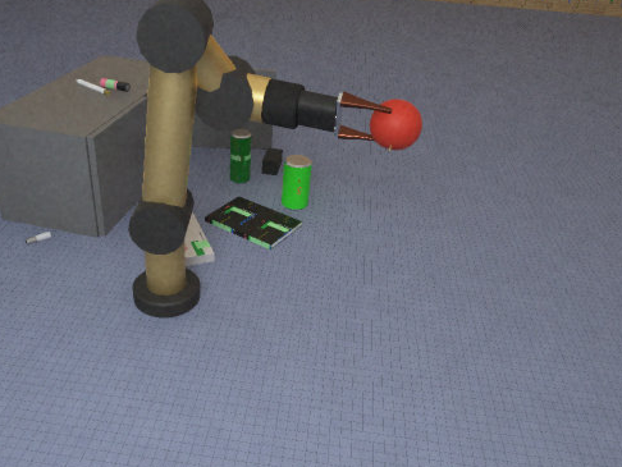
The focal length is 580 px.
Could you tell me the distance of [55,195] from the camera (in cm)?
120.6

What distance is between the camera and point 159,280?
3.380 ft

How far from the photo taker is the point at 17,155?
1.172 meters

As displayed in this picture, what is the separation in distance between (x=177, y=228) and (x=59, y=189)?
401mm

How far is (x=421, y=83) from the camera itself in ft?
7.724

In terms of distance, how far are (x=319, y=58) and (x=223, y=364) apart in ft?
6.174

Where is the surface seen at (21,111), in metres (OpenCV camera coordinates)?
(-0.615, -0.258, 1.198)

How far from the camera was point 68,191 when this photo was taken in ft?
3.916

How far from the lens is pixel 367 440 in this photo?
866mm

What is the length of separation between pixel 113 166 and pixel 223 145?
1.624 ft

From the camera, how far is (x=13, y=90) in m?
1.943

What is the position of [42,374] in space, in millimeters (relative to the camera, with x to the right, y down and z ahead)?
(-429, 225, 910)

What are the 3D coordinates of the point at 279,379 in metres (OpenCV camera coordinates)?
(-0.052, 0.238, 0.951)

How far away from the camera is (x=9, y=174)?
1202 mm

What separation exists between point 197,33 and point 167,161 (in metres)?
0.213

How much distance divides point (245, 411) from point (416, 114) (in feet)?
1.721

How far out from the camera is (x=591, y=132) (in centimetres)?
203.6

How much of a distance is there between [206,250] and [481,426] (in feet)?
2.032

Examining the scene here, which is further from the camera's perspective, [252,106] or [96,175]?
[96,175]

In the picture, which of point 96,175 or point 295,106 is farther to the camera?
point 96,175
